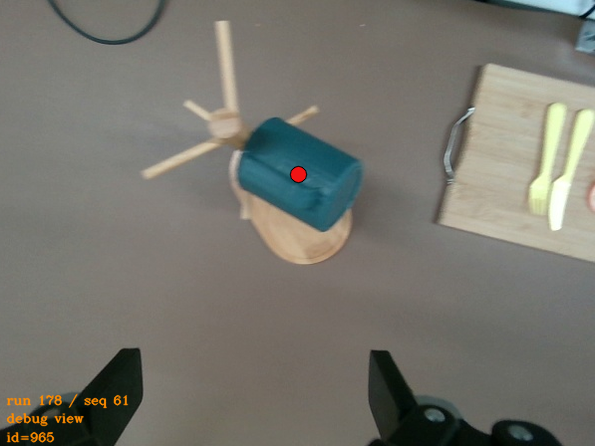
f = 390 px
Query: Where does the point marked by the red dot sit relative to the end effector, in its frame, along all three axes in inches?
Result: right by 1.0; up by 3.6; forward by 6.9
